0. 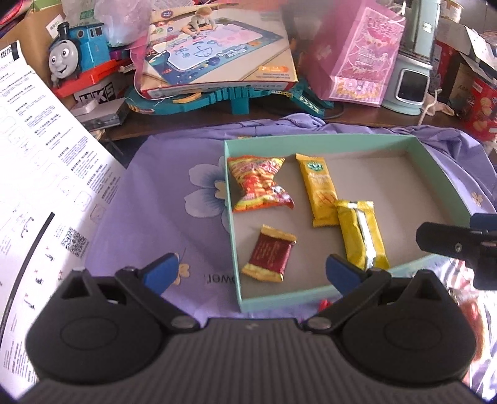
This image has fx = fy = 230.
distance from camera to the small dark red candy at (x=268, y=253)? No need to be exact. About 11 inches.
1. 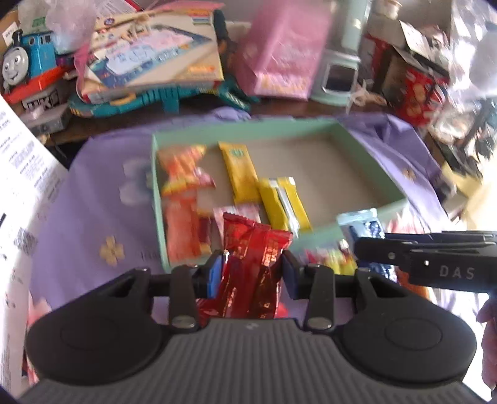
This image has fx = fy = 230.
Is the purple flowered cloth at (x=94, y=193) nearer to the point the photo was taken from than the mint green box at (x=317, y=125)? Yes
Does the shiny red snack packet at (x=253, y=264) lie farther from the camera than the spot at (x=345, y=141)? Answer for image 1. No
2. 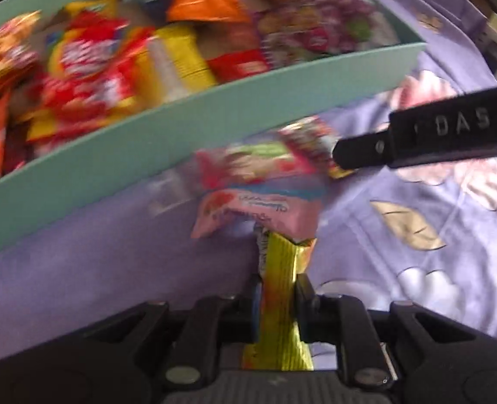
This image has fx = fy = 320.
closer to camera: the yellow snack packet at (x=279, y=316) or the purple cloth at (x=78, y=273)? The yellow snack packet.
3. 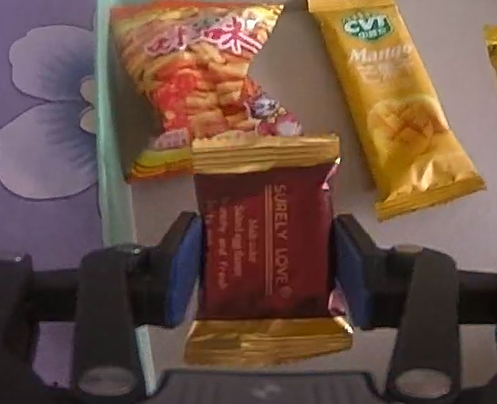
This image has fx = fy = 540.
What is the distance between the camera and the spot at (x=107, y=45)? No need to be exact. Close to 9 inches.
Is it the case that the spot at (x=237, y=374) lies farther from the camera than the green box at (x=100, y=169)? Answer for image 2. No
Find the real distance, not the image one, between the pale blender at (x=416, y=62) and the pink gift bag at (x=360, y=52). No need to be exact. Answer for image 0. It's about 8 inches.
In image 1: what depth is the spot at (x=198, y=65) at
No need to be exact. Somewhere near 17 inches.
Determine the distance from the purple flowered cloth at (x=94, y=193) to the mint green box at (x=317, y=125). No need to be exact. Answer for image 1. approx 18 inches
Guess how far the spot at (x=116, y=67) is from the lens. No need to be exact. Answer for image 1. 15 inches or so.
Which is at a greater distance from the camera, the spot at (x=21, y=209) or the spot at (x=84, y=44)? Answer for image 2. The spot at (x=84, y=44) sits farther back.
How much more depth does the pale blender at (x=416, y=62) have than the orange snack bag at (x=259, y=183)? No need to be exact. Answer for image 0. Something like 4 inches.
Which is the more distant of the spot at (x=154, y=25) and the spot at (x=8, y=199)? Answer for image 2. Looks like the spot at (x=154, y=25).
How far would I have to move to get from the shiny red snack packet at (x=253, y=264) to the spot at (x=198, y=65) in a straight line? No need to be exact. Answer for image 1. That's roughly 18 inches.
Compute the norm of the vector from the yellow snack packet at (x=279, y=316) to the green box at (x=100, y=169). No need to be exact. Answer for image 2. It's about 5 inches.
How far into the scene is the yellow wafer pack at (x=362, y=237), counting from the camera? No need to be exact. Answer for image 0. Close to 10 inches.
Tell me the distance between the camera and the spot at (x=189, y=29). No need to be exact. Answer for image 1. Its depth is about 17 inches.
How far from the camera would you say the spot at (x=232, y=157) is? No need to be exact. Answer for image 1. It's roughly 15 inches from the lens.
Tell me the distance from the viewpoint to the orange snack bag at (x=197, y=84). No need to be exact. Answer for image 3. Close to 9 inches.
